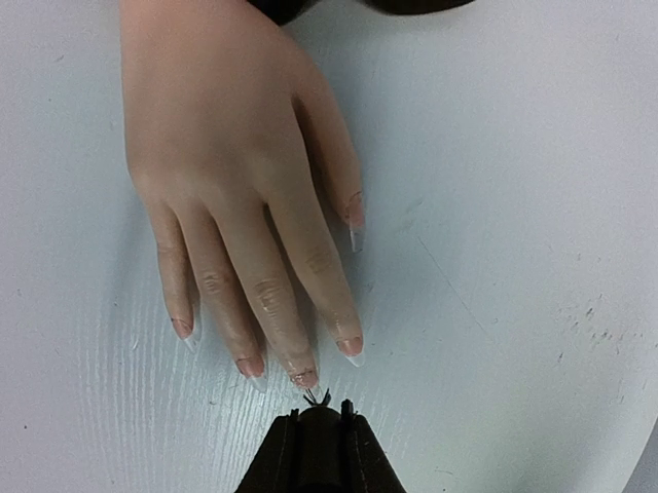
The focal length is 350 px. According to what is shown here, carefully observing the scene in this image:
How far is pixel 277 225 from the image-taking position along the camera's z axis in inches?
4.95

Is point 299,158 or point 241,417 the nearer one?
point 299,158

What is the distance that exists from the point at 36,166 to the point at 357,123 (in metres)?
0.162

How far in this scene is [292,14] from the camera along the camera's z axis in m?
0.140

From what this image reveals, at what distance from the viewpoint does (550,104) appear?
6.39 inches

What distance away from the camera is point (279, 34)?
0.123 meters

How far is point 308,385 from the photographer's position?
5.64 inches

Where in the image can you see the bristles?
(326,399)

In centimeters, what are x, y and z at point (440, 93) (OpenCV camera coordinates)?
(5.8, -7.5, 15.5)

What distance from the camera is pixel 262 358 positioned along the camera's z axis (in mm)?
145

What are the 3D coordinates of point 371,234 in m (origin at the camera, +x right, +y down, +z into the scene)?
(0.022, -0.006, 0.154)

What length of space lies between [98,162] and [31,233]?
2.09 inches

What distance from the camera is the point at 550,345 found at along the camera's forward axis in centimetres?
16.6

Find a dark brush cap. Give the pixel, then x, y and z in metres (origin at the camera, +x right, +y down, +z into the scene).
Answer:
(320, 447), at (0.000, 0.047, 0.074)

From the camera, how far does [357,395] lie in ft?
0.512

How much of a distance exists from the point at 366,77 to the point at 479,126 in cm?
6.1

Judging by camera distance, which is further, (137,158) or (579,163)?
(579,163)

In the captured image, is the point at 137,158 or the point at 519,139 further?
the point at 519,139

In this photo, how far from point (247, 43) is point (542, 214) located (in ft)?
0.536
